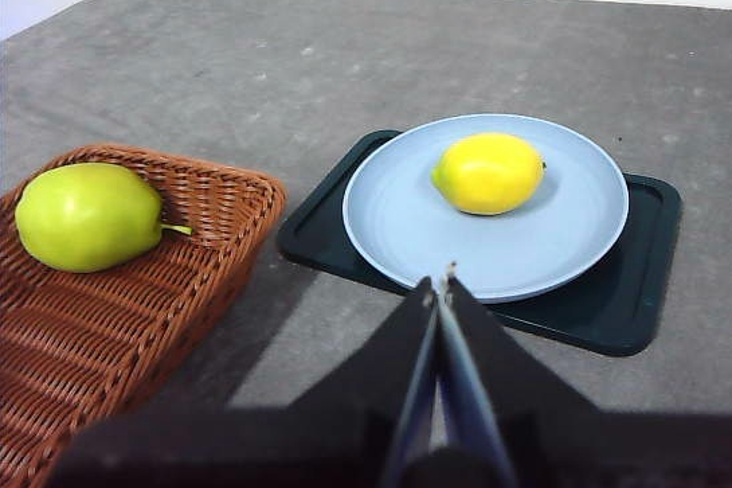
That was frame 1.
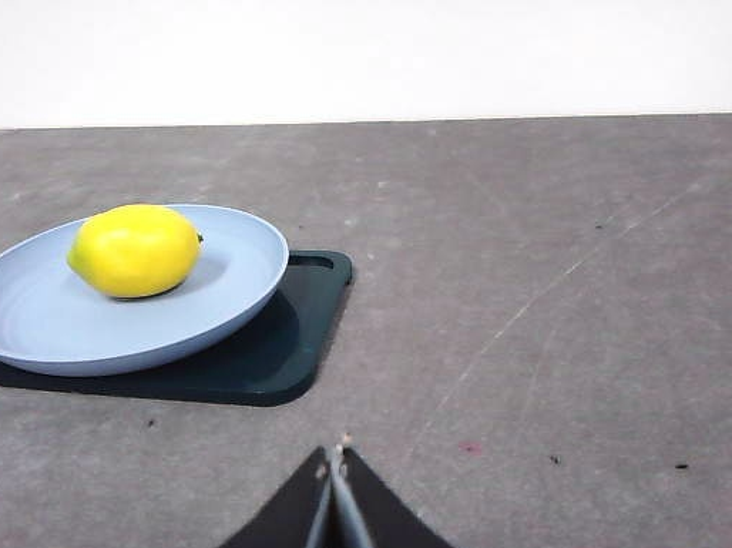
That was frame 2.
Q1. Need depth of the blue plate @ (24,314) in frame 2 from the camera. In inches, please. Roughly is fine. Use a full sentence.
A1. In camera coordinates, the blue plate @ (24,314) in frame 2 has a depth of 16 inches.

